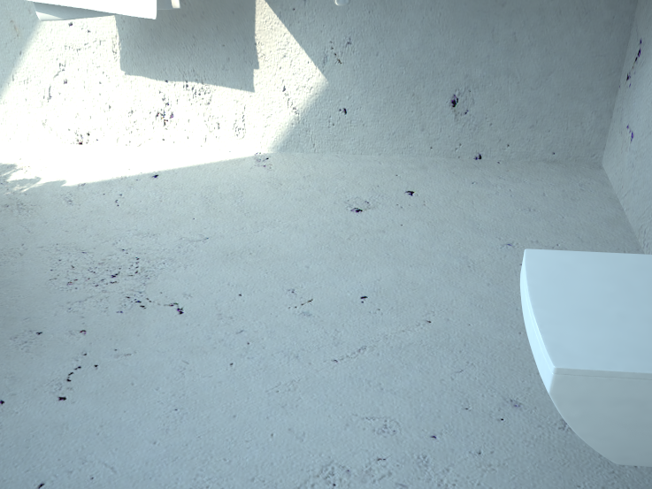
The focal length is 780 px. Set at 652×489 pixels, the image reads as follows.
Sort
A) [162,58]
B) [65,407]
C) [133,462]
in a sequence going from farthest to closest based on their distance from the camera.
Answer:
1. [162,58]
2. [65,407]
3. [133,462]

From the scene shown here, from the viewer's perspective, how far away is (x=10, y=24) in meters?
2.30

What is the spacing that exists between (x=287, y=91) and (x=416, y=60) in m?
0.39

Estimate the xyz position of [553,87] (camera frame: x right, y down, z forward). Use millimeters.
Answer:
(653, -452, 2280)

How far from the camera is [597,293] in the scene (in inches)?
45.5

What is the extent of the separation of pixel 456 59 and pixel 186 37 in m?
0.78

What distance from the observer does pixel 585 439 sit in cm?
110

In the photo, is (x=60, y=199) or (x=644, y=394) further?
(x=60, y=199)

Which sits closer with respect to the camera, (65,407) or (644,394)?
(644,394)

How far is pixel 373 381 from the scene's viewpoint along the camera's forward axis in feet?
5.17

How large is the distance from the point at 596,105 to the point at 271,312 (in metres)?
1.19

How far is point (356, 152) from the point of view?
8.00 feet

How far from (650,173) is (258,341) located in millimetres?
1062

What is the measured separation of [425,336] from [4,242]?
1104 millimetres

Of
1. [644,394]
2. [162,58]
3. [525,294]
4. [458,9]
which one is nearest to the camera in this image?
[644,394]

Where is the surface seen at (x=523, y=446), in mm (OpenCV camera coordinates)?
(359, 367, 1434)

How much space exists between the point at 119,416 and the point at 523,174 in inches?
55.1

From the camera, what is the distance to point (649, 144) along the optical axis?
1984 mm

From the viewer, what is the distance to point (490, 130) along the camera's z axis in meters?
2.37

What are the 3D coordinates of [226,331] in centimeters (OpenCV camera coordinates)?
(-22, 19, 170)

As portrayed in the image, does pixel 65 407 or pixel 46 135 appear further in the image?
pixel 46 135

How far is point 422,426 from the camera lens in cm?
147

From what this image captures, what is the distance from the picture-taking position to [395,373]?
1.60 meters
